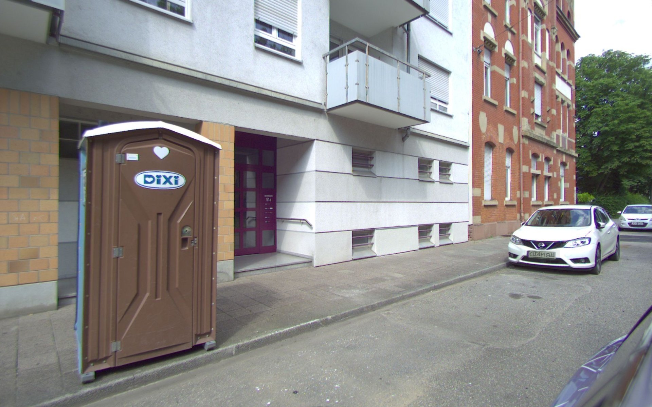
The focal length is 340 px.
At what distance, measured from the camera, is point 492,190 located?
14.5 m

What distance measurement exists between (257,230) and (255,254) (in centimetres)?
57

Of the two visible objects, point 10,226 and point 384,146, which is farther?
point 384,146

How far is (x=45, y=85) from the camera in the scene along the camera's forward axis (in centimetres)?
452

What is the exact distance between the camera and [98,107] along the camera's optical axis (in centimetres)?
513

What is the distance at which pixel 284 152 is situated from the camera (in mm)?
8585

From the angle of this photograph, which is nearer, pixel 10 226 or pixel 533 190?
pixel 10 226

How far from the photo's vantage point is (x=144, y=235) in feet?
9.99

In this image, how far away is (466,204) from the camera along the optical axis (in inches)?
492

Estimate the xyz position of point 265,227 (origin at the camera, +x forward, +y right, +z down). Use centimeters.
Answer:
(858, -144, 68)

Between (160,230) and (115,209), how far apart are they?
0.40m

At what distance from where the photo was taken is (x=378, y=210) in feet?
29.9

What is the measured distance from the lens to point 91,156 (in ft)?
9.23

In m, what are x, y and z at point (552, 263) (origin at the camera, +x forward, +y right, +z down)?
(7.42, 5.08, 1.34)

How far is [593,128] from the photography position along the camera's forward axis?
32862 millimetres

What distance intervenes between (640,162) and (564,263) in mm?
39372

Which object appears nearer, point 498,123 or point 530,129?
point 498,123

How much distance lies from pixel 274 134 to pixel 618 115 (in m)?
39.0

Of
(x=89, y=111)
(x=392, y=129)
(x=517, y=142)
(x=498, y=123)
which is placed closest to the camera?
(x=89, y=111)

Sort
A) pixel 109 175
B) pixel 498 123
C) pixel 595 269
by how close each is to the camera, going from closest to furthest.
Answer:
pixel 109 175
pixel 595 269
pixel 498 123

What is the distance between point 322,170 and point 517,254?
5.05m

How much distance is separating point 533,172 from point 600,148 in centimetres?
2521

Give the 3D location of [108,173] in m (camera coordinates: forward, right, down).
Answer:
(2.92, -1.84, -0.22)
